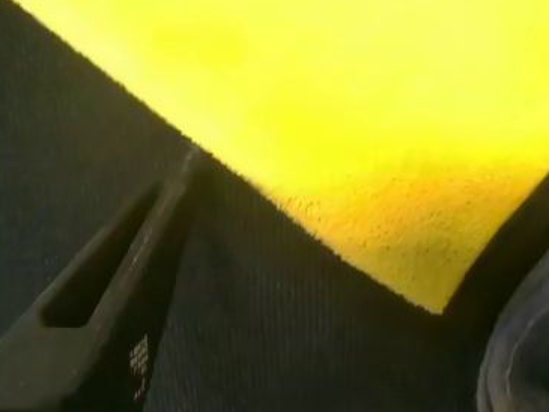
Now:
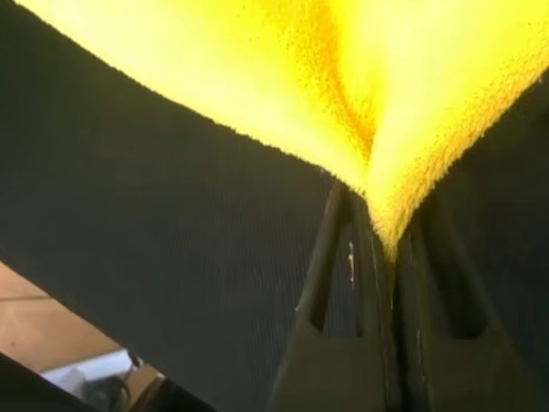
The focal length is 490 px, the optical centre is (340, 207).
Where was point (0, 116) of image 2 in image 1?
out of view
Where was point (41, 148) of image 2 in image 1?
out of view
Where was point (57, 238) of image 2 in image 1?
out of view
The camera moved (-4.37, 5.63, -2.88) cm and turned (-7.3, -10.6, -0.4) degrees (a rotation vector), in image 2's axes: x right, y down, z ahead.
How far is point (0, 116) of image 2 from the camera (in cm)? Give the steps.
Same point in image 1: out of view, so can't triangulate
Depth by eye ≈ 22.1 cm
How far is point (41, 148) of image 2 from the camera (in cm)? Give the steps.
Same point in image 1: out of view, so can't triangulate
Depth by eye ≈ 22.2 cm
